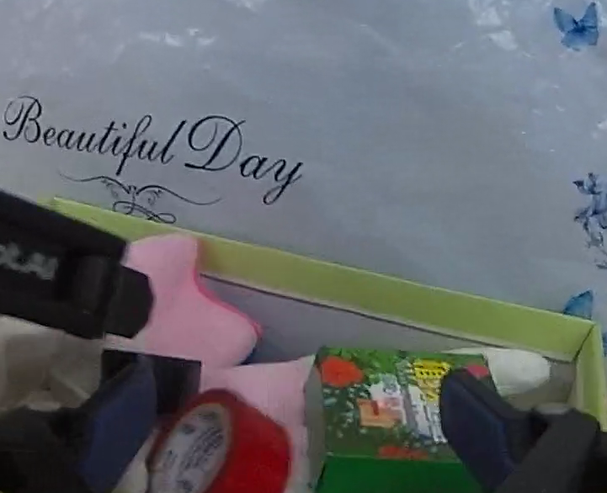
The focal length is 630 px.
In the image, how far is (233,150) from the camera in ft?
0.893

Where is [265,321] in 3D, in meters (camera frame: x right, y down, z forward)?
(-0.018, 0.035, 0.289)

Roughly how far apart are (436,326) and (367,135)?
86 millimetres

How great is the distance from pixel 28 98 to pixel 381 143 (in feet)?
0.613

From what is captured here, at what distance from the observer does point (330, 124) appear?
0.256 meters

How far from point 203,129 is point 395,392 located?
146 mm

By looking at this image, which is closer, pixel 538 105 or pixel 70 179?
pixel 538 105

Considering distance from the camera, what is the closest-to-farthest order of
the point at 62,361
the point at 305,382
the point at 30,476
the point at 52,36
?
the point at 30,476 < the point at 62,361 < the point at 305,382 < the point at 52,36

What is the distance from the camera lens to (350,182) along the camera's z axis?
0.854ft

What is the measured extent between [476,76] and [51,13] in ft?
0.677

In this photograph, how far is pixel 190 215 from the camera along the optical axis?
0.291 meters

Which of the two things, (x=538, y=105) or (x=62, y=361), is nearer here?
(x=62, y=361)

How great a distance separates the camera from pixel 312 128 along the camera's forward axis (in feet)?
0.847

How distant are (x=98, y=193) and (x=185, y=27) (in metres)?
0.097

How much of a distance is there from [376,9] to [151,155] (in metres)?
0.125

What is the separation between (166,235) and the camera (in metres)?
0.292

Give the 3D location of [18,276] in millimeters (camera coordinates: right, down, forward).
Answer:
(-45, 5, 92)

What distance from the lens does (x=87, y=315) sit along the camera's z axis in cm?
9.9

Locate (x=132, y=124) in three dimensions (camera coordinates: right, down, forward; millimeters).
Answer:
(-81, -57, 285)

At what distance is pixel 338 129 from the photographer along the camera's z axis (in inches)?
10.05

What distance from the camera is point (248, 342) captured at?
0.267m

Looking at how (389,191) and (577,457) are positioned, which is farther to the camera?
(389,191)

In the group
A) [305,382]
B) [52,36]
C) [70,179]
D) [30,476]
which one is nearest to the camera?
[30,476]
